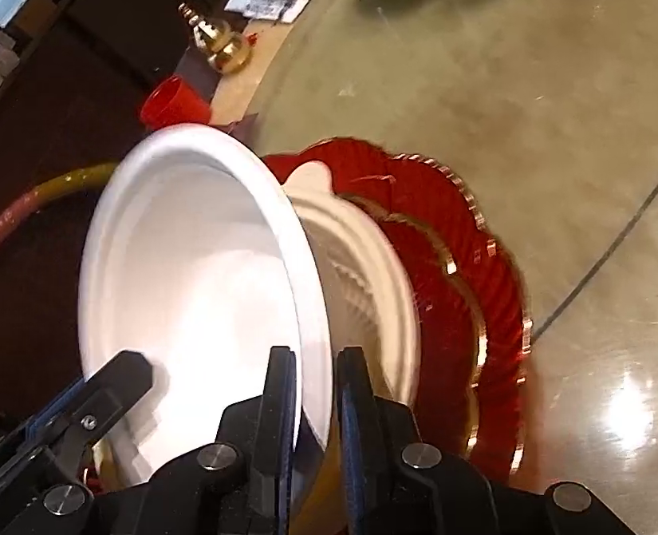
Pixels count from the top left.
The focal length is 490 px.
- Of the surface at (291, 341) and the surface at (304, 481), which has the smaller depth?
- The surface at (304, 481).
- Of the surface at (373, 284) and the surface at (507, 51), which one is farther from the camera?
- The surface at (507, 51).
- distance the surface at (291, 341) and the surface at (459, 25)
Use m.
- Approximately 0.262 meters.
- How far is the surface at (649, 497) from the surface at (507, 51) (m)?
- Approximately 0.254 meters.
